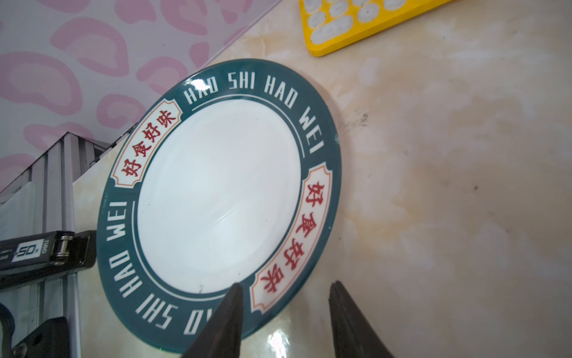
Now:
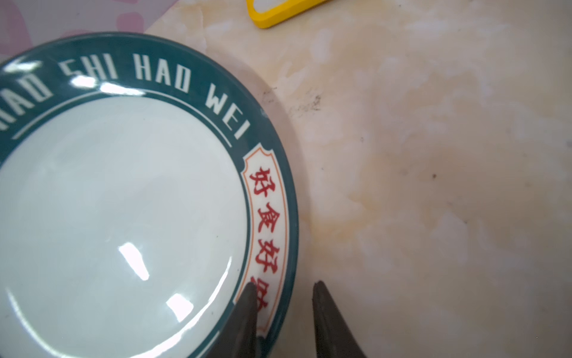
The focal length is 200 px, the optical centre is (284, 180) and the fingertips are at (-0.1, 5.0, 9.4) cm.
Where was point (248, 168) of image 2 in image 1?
[309, 179]
